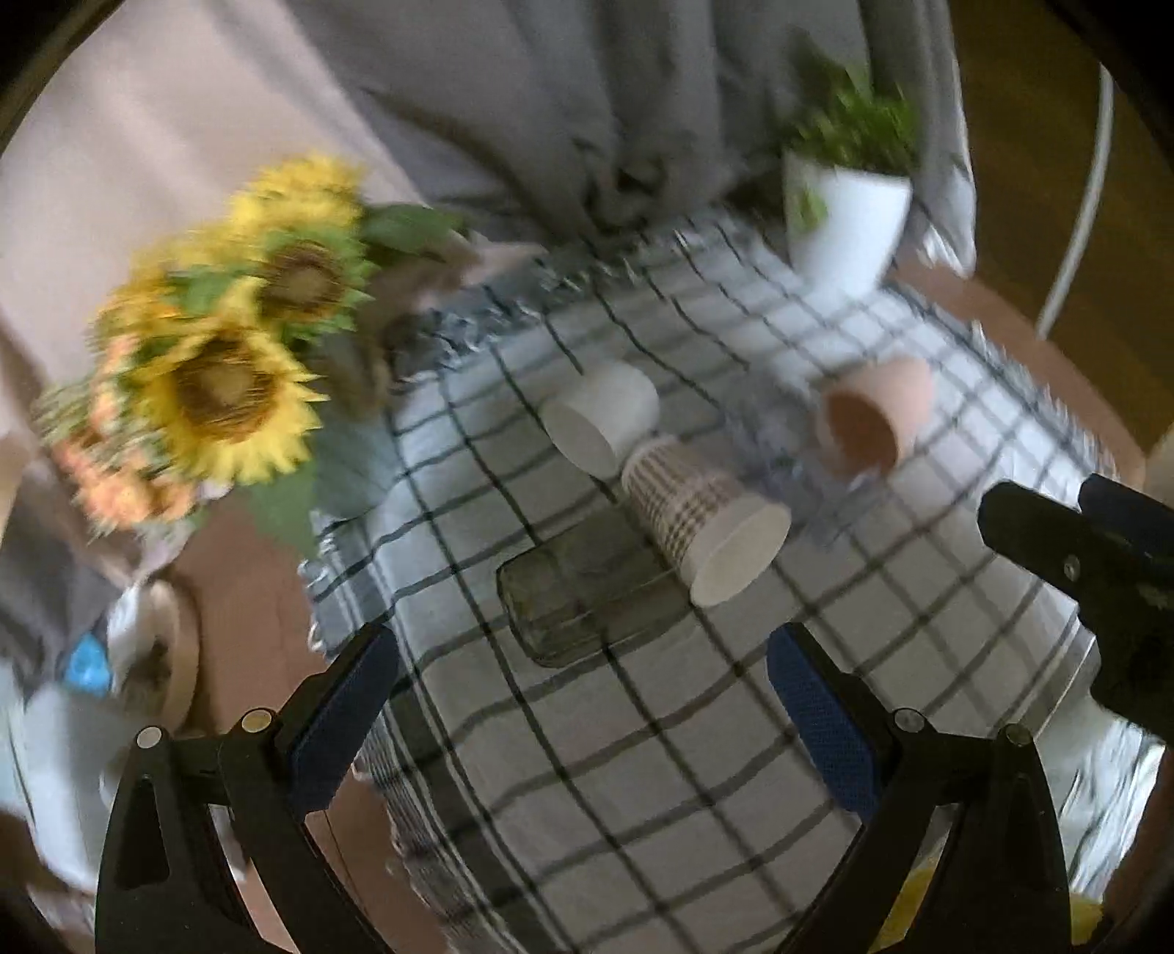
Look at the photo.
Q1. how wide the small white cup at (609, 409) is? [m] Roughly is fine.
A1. About 0.06 metres, judging by the image.

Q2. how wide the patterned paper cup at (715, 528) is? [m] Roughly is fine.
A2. About 0.06 metres, judging by the image.

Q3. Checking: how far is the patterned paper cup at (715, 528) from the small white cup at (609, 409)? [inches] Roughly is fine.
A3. Looks like 4 inches.

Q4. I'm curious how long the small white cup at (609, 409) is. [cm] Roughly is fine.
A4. Approximately 8 centimetres.

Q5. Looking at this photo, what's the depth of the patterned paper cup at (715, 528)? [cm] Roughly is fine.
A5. 22 centimetres or so.

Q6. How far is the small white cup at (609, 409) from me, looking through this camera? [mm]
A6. The small white cup at (609, 409) sits about 285 millimetres away.

